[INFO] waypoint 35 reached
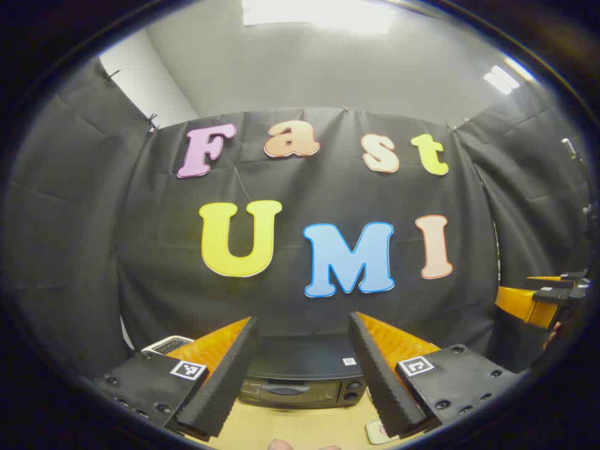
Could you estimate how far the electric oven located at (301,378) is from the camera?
About 0.350 metres.
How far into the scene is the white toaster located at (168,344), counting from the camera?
About 0.480 metres.
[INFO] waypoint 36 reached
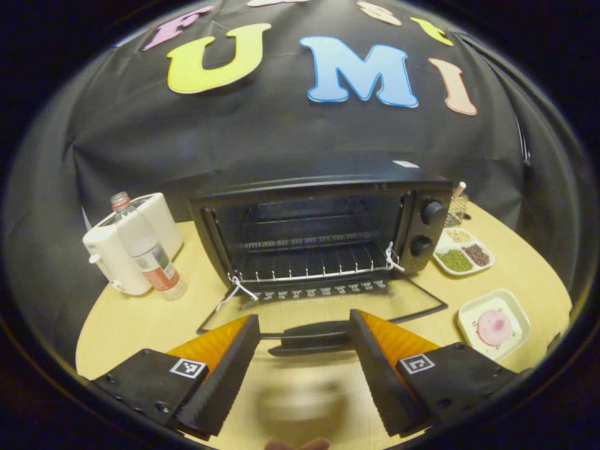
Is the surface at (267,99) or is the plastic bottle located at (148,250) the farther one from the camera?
The surface at (267,99).
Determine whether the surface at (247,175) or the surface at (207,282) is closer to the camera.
The surface at (247,175).
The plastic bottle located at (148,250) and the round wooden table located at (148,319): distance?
About 0.165 metres.
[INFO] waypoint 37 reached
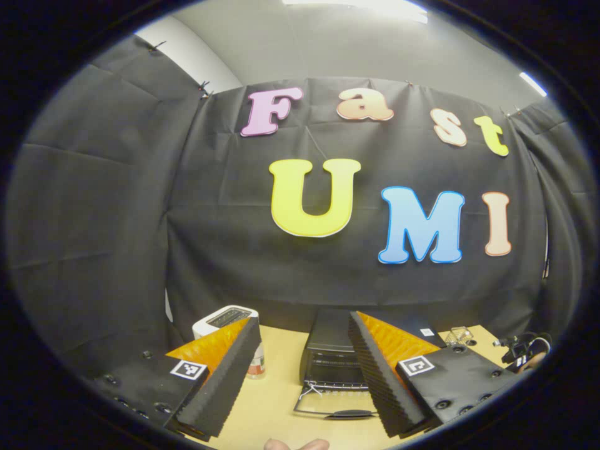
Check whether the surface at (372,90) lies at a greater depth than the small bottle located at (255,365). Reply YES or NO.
YES.
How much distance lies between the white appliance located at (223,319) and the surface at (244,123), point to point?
About 0.968 metres.
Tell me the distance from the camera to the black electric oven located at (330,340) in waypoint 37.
About 0.398 metres.
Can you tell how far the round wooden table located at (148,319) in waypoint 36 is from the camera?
About 0.262 metres.
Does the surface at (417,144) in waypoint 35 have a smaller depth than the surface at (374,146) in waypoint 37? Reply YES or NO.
NO.
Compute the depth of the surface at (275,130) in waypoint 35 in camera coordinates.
About 0.898 metres.
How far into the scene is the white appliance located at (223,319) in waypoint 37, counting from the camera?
About 0.530 metres.
